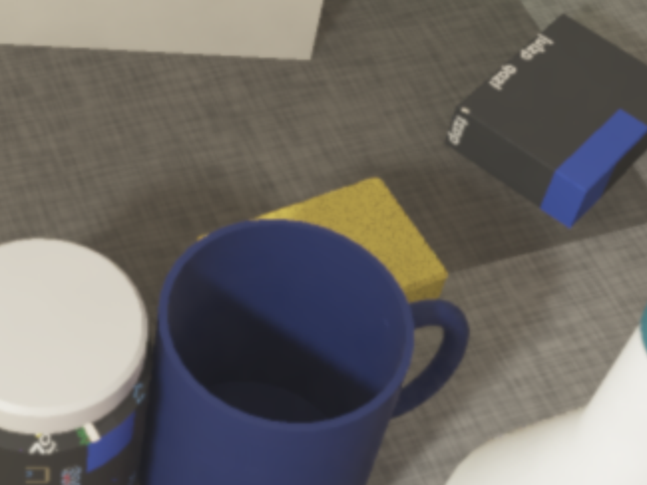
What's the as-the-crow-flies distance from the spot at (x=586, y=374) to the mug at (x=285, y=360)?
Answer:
136mm
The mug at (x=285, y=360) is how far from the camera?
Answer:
640mm
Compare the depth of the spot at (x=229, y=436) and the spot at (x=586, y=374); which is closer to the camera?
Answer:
The spot at (x=229, y=436)
